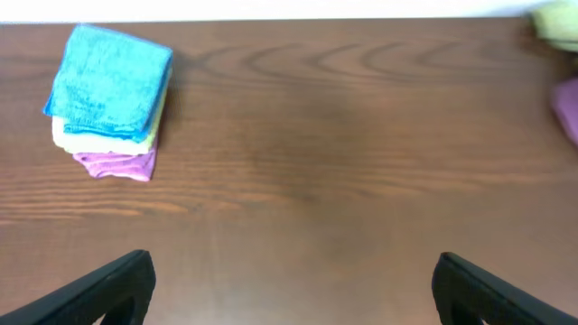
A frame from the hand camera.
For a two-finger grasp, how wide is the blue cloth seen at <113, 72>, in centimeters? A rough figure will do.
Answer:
12 centimeters
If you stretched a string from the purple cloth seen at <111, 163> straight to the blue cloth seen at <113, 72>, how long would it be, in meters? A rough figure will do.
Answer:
0.12 meters
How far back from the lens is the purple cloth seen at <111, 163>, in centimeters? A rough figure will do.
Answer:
39 centimeters
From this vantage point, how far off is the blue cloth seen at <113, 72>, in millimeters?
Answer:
367 millimeters
